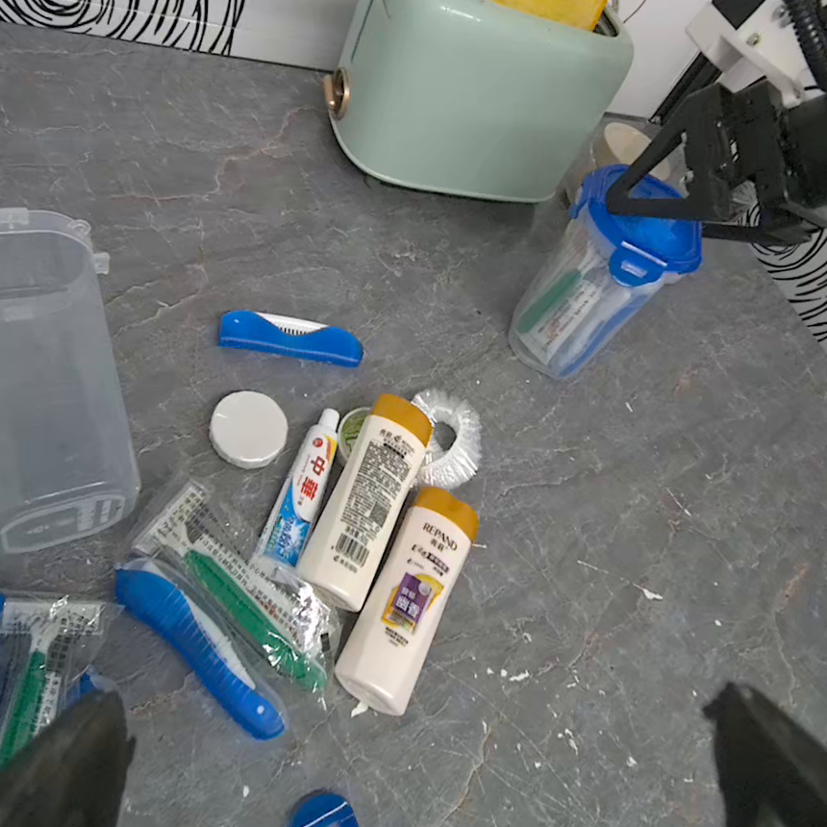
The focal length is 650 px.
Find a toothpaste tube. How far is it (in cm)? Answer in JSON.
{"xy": [296, 511], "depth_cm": 36.6}
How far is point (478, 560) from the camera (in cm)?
40.6
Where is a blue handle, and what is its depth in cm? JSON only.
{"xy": [148, 594], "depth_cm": 30.7}
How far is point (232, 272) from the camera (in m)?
0.455
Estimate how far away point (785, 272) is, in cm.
81.8
